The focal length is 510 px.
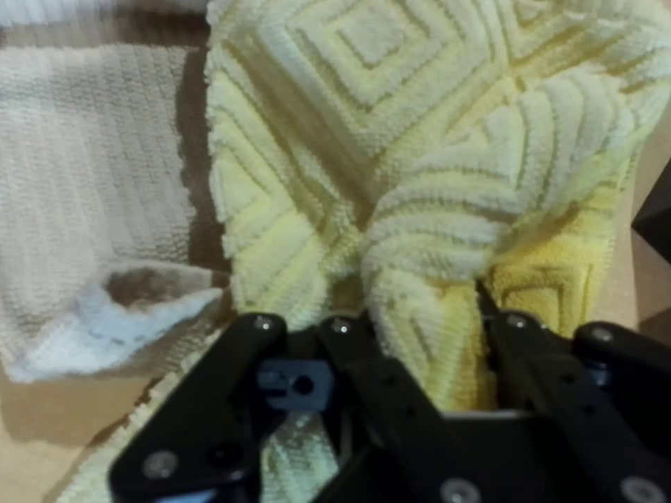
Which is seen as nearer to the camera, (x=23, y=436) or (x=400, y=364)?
(x=400, y=364)

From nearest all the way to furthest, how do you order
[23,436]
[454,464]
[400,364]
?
[454,464], [400,364], [23,436]

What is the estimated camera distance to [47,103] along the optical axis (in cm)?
18.5

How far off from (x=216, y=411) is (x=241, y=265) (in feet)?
0.202

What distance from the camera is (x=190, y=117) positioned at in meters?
0.199

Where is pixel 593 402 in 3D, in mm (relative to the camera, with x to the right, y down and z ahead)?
(45, 26, 89)

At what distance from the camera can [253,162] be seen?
15.6cm

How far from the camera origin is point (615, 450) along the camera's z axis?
7.6cm

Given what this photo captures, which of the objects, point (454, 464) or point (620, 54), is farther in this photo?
point (620, 54)

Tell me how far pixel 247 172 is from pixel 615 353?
10.9cm

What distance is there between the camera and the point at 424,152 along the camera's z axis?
0.143m

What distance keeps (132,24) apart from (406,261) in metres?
0.148

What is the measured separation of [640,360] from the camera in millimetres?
111

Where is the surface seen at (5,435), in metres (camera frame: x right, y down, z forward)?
(-0.099, 0.055, 0.154)

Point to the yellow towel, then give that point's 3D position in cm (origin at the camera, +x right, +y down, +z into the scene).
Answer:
(416, 210), at (2.1, -1.1, 13.2)

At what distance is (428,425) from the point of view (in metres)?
0.082

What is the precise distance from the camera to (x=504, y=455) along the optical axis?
8.5cm
